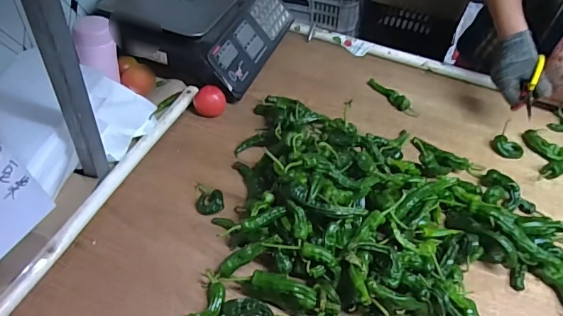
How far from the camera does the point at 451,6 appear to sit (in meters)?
1.48

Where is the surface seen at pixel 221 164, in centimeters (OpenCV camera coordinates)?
(-10.8, 1.1, 72.8)

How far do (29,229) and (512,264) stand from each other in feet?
2.18

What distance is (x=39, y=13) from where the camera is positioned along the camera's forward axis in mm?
450

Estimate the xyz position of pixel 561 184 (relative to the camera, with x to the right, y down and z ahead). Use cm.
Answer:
(49.6, 4.8, 78.2)

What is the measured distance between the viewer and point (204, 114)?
2.613ft

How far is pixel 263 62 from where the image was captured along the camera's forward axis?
2.980 ft

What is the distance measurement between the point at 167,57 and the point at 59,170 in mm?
315

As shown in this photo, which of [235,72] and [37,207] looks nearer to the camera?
[37,207]

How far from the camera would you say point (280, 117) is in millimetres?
755

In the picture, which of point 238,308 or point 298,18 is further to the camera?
point 298,18

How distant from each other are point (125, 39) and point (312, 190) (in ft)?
1.66

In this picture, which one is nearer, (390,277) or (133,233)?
(390,277)

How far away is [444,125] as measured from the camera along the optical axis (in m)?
0.88

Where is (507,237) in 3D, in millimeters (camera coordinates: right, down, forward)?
(326, 116, 627)

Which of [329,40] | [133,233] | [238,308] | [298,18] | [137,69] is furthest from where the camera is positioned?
[298,18]

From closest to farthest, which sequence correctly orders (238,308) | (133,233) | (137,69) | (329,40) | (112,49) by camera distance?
(238,308)
(133,233)
(112,49)
(137,69)
(329,40)

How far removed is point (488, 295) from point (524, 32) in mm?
464

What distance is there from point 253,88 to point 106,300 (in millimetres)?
500

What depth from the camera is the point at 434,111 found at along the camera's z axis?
2.959 ft

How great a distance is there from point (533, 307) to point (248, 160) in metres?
0.48

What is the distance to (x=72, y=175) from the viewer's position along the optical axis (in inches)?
25.08

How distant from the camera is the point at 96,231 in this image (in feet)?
2.01
